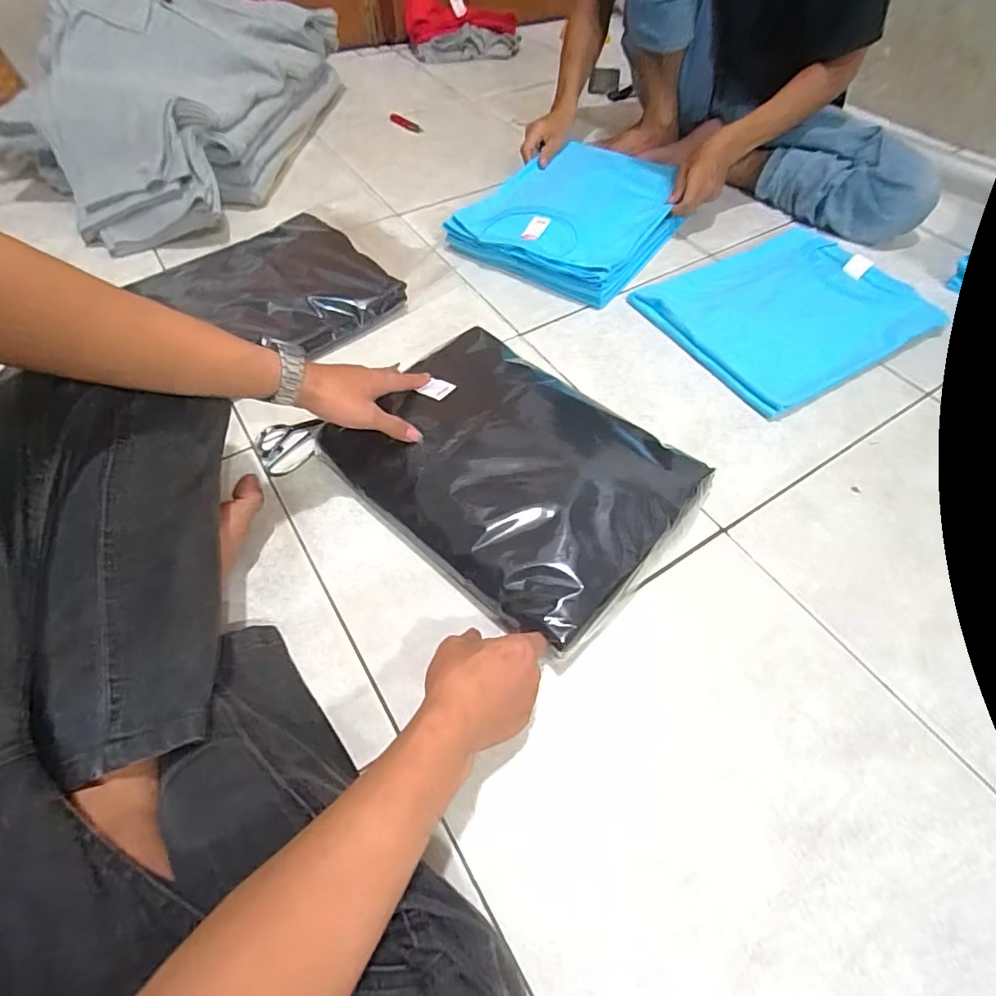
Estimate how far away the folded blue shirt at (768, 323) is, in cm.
76.6
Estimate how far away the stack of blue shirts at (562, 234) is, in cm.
89.4
